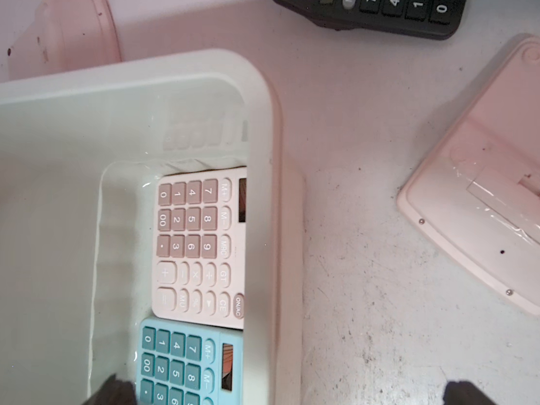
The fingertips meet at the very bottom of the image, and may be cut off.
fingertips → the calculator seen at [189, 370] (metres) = 0.200
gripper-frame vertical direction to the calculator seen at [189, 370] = down
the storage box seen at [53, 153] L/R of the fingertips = left
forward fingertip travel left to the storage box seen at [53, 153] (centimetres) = 17.2
